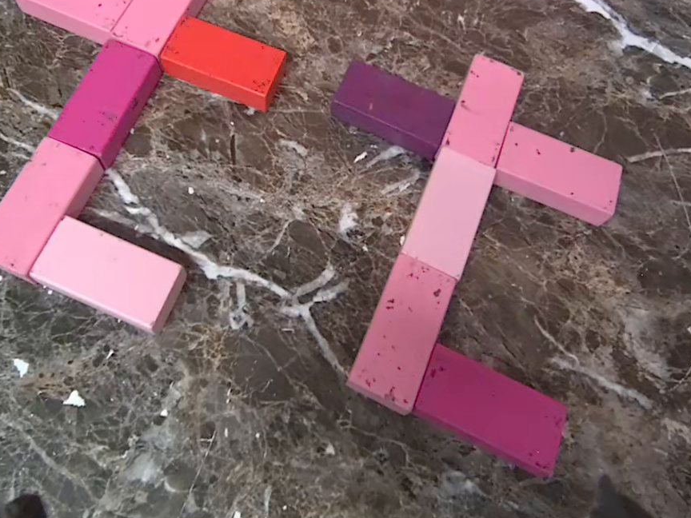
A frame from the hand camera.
[request] longest dimension the light pink block at column 95, row 268
[reply] 6.3 centimetres
[request] Find the distance between the light pink block at column 95, row 268 and the camera.
[reply] 23.9 centimetres
